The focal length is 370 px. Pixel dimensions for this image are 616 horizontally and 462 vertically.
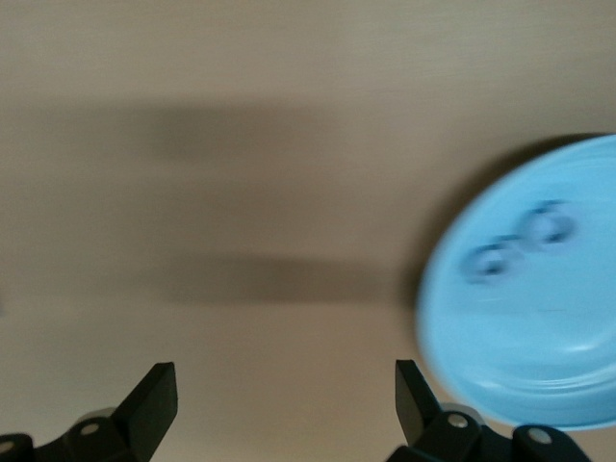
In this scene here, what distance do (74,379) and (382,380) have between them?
23.1cm

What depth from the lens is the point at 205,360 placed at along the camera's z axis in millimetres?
268

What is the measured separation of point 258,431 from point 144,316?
12.8 centimetres

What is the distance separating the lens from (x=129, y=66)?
0.655 feet

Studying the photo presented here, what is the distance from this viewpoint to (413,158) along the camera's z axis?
21.2cm

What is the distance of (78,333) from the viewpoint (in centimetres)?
26.3

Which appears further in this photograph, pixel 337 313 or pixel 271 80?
pixel 337 313

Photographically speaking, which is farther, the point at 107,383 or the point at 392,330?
the point at 107,383

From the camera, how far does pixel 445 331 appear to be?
0.771ft

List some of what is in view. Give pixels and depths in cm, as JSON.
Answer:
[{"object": "blue plate", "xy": [539, 337], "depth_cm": 24.5}]

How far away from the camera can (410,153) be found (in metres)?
0.212

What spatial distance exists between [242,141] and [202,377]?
0.175 meters

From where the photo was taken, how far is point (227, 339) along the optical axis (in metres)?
0.261

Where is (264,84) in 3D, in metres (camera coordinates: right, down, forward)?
(-0.025, -0.080, 0.201)

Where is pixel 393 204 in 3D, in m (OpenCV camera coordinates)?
(0.049, -0.017, 0.222)

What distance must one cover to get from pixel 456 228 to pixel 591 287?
10.8 cm

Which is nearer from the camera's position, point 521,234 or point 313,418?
point 521,234

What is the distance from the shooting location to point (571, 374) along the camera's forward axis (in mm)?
252
